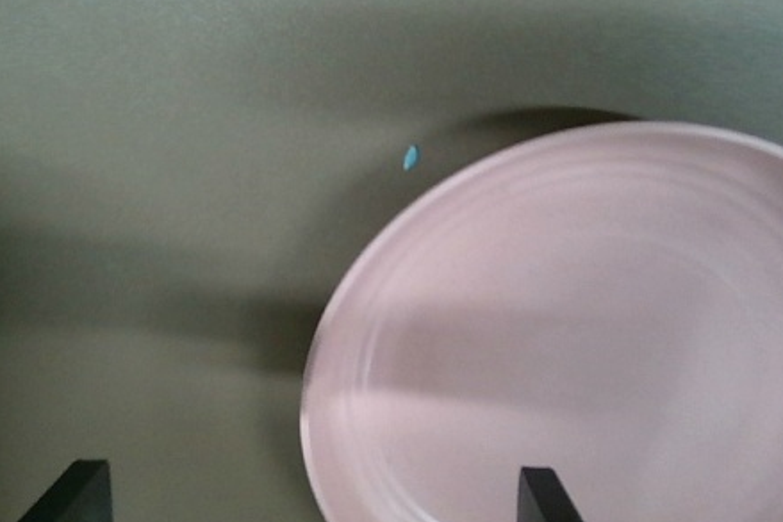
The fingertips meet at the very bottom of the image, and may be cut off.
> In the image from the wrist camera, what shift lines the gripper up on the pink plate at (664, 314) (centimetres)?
11.3 cm to the right and 3.2 cm up should do it.
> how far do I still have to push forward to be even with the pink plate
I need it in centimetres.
About 7.1 cm.
